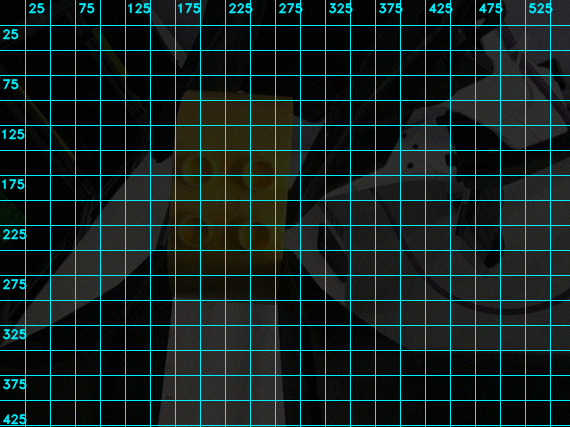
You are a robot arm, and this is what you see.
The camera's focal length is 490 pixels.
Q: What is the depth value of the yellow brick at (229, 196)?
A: About 13.0 cm
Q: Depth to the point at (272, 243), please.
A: About 13.1 cm
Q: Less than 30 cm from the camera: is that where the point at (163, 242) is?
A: No
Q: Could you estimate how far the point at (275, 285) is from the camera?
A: About 13.4 cm
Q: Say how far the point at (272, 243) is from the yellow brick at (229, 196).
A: About 1.7 cm
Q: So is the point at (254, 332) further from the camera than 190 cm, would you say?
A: No
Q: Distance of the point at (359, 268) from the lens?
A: About 147.2 cm
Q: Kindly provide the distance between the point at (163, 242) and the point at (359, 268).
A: About 95.6 cm
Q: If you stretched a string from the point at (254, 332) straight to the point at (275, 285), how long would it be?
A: About 66.3 cm
